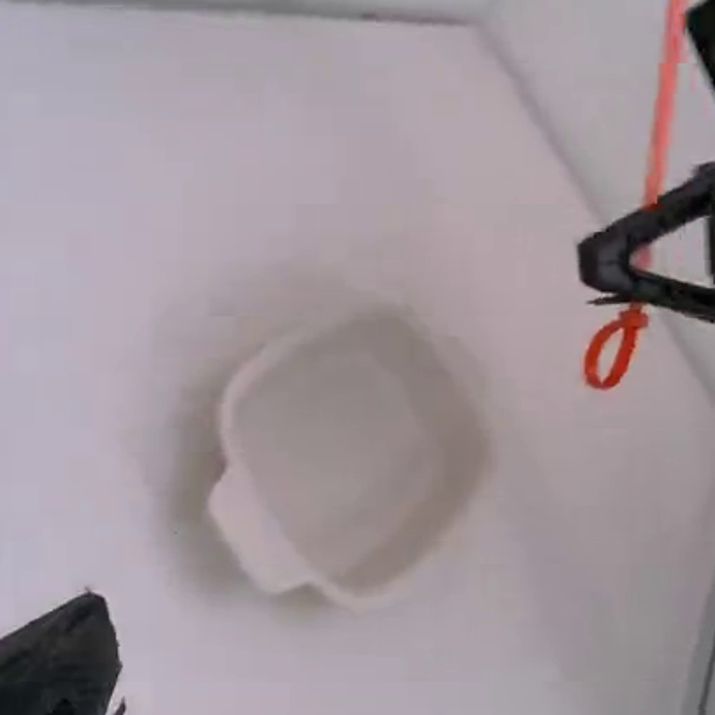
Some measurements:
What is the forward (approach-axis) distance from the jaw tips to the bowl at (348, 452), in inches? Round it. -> approx. 11 inches
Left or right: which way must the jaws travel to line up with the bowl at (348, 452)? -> left
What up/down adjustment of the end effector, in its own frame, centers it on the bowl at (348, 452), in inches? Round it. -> 6 inches down
